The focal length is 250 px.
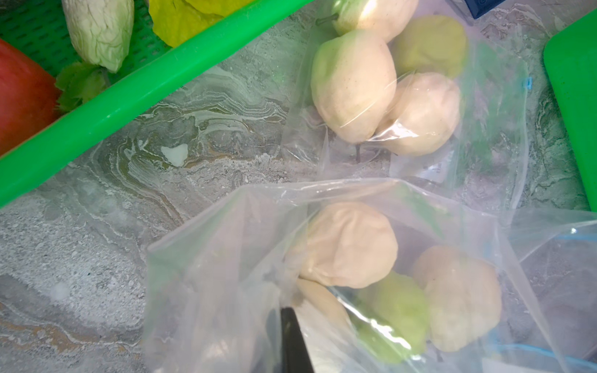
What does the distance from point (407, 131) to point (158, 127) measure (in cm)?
21.1

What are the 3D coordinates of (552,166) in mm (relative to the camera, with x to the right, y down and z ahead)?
(374, -28, 390)

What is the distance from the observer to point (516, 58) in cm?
36.6

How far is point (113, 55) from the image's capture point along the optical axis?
15.2cm

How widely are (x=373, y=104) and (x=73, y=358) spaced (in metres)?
0.291

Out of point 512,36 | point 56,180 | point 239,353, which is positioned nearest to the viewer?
point 239,353

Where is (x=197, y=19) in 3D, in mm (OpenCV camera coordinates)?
(-86, -132, 199)

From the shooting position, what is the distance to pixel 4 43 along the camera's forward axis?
0.119 meters

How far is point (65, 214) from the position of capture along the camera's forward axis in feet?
0.569

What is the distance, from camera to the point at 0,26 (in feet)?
0.512

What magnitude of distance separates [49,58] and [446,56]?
33.1cm

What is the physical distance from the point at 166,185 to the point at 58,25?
0.134 meters

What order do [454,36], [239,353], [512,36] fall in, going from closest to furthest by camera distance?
[239,353] < [454,36] < [512,36]

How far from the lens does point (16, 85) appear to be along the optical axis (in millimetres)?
118

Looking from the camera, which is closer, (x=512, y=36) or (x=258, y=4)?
(x=258, y=4)

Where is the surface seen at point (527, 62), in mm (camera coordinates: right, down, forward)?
(330, -168, 376)

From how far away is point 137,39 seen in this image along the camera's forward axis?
18.6 centimetres

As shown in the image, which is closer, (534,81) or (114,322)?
(114,322)

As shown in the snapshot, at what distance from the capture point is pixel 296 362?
0.069 metres

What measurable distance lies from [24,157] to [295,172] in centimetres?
18.4

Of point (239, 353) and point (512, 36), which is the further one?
point (512, 36)

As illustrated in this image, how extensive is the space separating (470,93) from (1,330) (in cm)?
50.8

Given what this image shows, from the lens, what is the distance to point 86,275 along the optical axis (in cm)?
17.8
